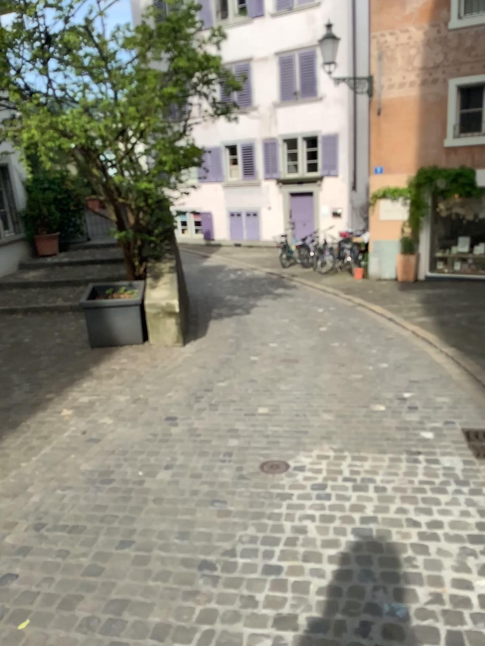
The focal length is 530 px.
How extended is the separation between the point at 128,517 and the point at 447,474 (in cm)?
177

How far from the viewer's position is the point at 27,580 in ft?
7.55

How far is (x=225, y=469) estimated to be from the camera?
3.21 m

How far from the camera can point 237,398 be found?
448 cm

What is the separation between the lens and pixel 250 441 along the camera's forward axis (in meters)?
3.60

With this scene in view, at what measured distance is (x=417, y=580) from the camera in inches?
85.0

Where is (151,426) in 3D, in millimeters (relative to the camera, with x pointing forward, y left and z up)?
(3945, 670, -826)

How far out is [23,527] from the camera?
8.91ft

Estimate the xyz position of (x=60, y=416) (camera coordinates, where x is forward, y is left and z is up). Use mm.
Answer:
(4242, 1450, -807)

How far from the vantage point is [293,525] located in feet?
8.54

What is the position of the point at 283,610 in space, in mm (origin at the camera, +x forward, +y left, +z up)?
(2047, -161, -1142)

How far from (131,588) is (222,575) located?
38 cm

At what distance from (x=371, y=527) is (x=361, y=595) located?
1.56 ft

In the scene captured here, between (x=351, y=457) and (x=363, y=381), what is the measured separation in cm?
157

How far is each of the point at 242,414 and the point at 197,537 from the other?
1.63m

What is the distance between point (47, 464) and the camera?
11.2ft

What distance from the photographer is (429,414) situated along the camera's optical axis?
3.92 m
